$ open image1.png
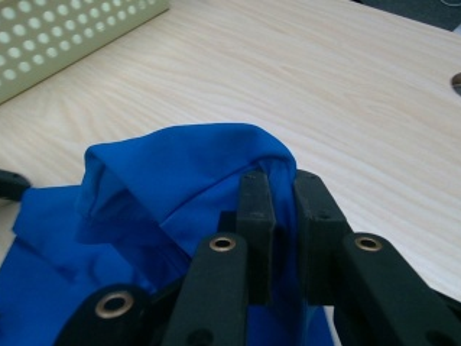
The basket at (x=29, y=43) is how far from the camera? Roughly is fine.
318 mm
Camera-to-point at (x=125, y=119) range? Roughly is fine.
298 mm
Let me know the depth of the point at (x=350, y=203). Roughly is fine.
225 mm
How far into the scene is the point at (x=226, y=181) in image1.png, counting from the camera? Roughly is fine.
136 mm
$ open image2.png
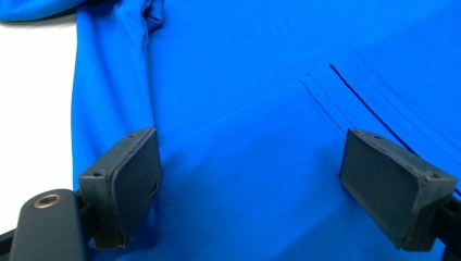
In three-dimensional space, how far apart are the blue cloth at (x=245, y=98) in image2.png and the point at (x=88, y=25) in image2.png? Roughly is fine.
131 mm
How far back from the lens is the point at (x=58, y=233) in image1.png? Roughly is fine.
225 mm
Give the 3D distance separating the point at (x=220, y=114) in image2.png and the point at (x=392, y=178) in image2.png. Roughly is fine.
97 mm
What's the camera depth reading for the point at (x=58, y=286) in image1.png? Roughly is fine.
207 mm
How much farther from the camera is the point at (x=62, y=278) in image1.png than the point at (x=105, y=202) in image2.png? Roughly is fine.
145 mm
